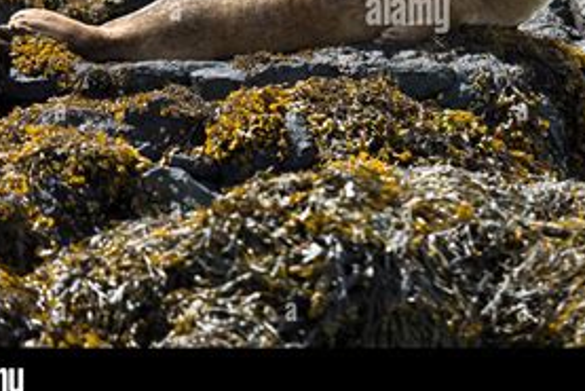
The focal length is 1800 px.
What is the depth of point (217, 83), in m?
9.80
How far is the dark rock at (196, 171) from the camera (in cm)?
921.9
